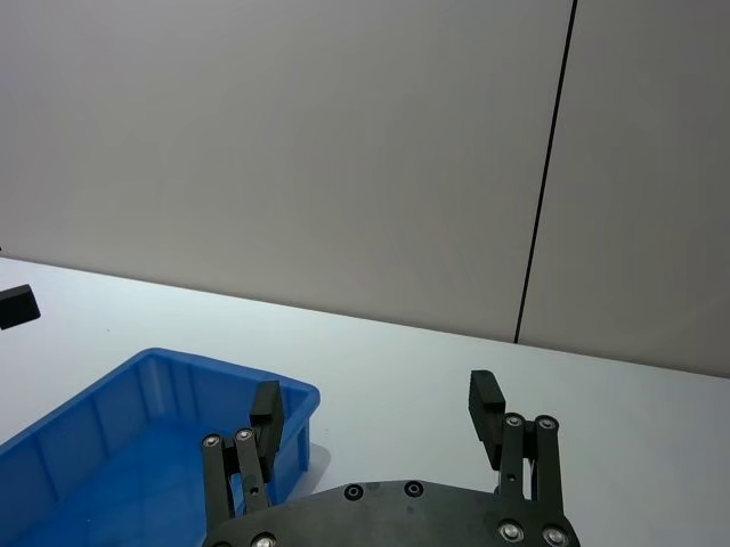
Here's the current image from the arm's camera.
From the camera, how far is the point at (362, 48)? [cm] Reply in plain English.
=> The point at (362, 48) is at a depth of 49.6 centimeters.
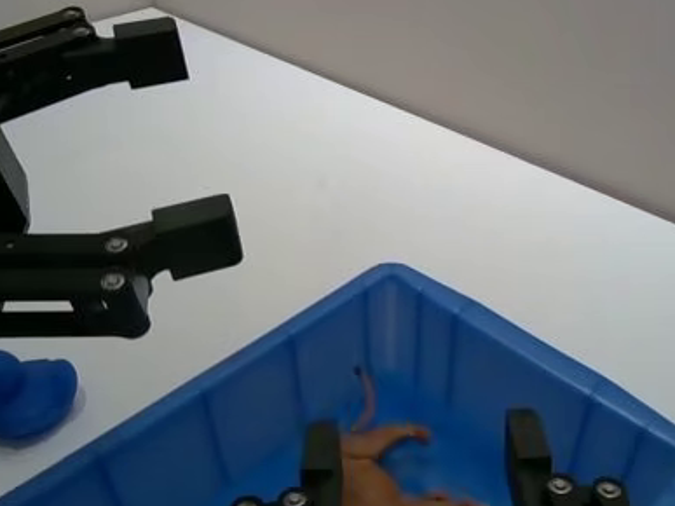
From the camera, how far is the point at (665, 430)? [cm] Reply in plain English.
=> The point at (665, 430) is at a depth of 25.8 centimeters.
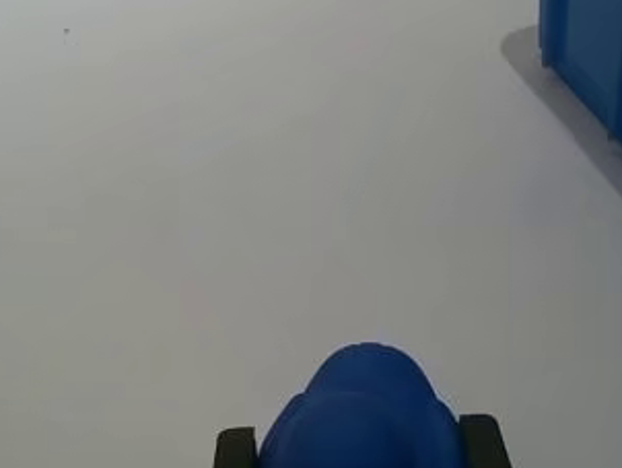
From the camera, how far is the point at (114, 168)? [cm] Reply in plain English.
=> The point at (114, 168) is at a depth of 26.5 centimeters.
